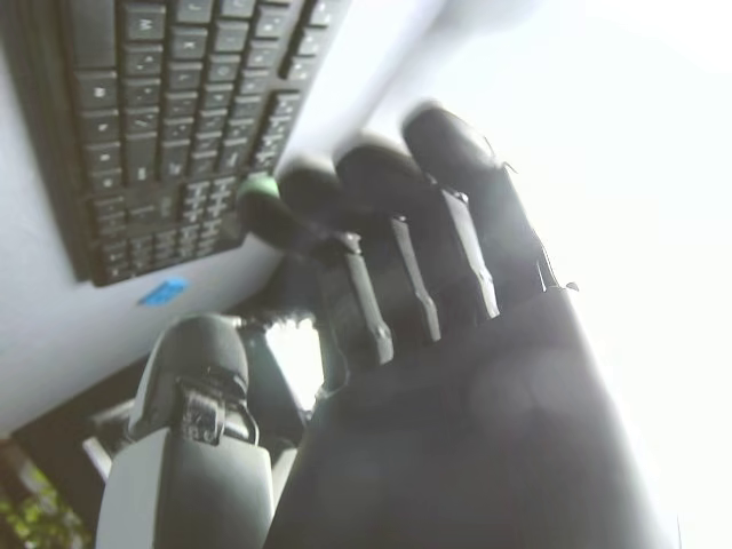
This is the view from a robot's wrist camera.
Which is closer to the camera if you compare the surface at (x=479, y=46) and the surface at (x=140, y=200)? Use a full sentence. In the depth comparison of the surface at (x=479, y=46) and the surface at (x=140, y=200), the closer one is the surface at (x=140, y=200).
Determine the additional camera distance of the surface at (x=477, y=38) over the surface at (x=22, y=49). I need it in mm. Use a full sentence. From the camera, the surface at (x=477, y=38) is more distant than the surface at (x=22, y=49) by 233 millimetres.
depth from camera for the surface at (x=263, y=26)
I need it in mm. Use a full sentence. The z-distance from the camera to the surface at (x=263, y=26) is 191 millimetres.
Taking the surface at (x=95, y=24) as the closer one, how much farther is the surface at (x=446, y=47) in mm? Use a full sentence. The front-to-back separation from the surface at (x=95, y=24) back to the surface at (x=446, y=47) is 251 millimetres.
